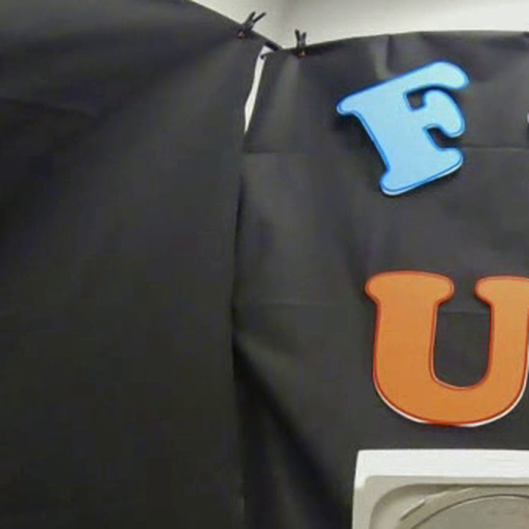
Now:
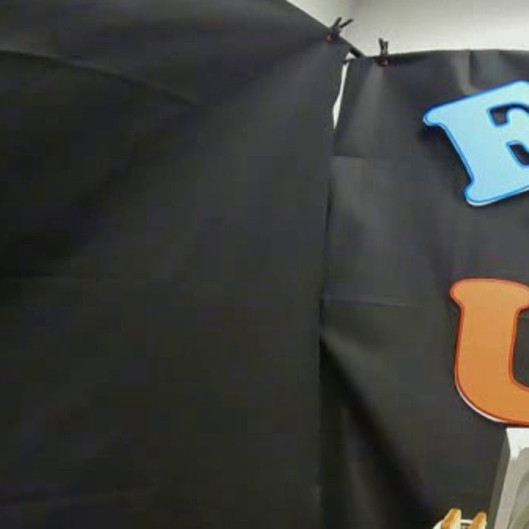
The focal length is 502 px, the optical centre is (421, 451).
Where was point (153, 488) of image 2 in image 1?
[70, 509]
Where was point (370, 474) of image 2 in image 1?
[296, 481]
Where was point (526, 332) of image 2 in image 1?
[447, 326]
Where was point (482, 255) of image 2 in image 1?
[399, 247]
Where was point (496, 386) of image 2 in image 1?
[417, 385]
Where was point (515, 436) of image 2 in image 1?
[364, 463]
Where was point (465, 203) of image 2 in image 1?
[380, 193]
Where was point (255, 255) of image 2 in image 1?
[160, 265]
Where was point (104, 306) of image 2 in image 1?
[8, 332]
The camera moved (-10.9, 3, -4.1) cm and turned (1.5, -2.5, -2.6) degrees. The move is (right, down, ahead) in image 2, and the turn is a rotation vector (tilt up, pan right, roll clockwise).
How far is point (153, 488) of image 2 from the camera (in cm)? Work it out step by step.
In image 1: (70, 509)
Lens distortion: too large to triangulate
Estimated depth ≈ 71.9 cm
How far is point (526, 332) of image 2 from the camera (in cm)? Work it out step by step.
In image 1: (447, 326)
Lens distortion: too large to triangulate
Estimated depth ≈ 96.2 cm
